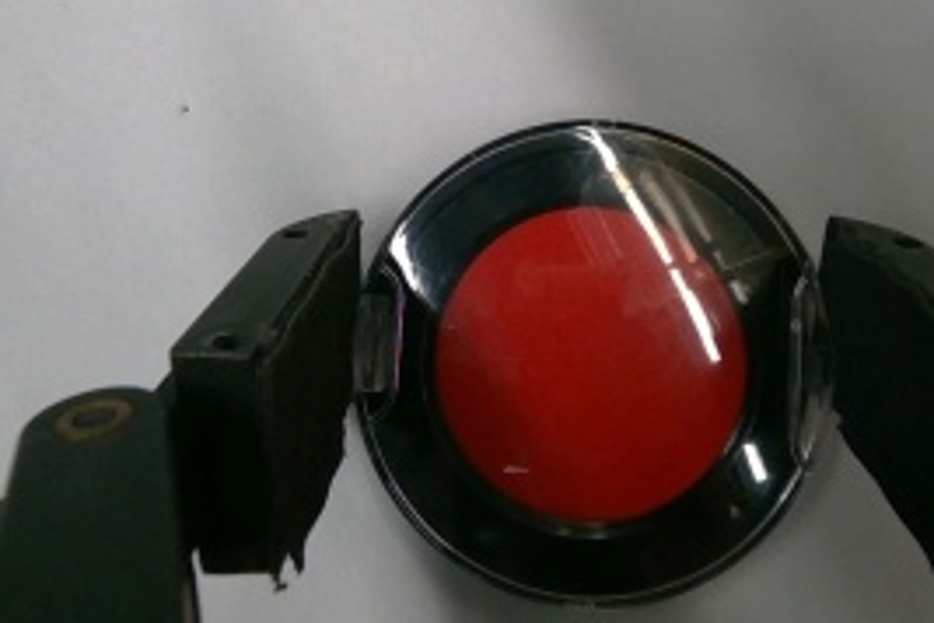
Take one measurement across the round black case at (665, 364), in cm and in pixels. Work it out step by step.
Actual span ≈ 4.7 cm
Opposite edges: (397, 364), (827, 364)
Span in the image = 827 − 397 = 430 px
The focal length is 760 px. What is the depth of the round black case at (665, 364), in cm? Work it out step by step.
Distance from the camera = focal length × actual span / span in the image = 760 × 4.7 / 430 = 8.3 cm
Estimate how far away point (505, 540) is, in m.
0.080
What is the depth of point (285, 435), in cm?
6.6
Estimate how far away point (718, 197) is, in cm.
8.4
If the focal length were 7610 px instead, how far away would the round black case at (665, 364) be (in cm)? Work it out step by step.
Distance from the camera = focal length × actual span / span in the image = 7610 × 4.7 / 430 = 83.2 cm
